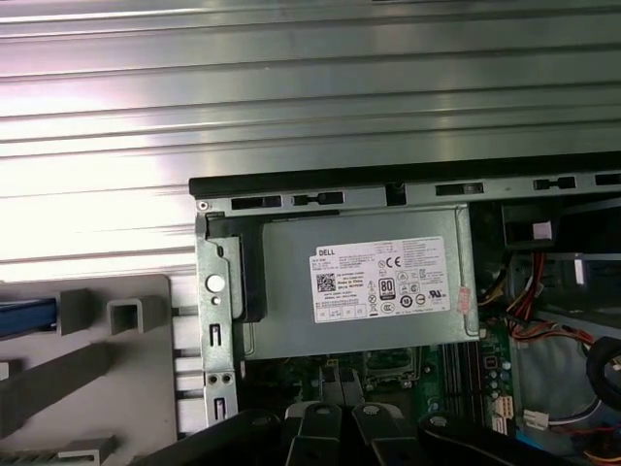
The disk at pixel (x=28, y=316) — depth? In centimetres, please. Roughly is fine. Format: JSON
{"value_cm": 29}
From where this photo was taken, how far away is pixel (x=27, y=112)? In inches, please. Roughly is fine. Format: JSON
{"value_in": 15}
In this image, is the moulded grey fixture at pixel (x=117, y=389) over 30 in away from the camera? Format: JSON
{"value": false}
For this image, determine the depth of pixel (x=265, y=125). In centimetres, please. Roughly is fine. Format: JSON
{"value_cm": 38}
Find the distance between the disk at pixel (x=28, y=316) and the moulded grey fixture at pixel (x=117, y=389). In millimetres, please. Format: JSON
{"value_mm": 112}
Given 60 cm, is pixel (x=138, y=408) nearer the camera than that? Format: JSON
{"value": true}
